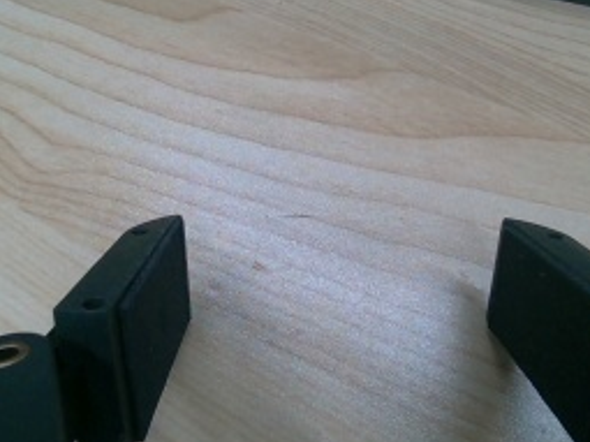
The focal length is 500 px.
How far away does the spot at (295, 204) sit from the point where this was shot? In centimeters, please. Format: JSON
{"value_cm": 11.8}
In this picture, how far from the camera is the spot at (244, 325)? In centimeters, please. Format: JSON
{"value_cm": 10.4}
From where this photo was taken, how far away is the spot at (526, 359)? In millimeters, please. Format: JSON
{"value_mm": 81}
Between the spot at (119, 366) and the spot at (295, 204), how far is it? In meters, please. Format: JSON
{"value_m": 0.064}
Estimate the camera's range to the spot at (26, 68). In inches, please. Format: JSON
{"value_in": 5.6}
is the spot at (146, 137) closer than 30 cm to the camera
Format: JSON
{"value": true}
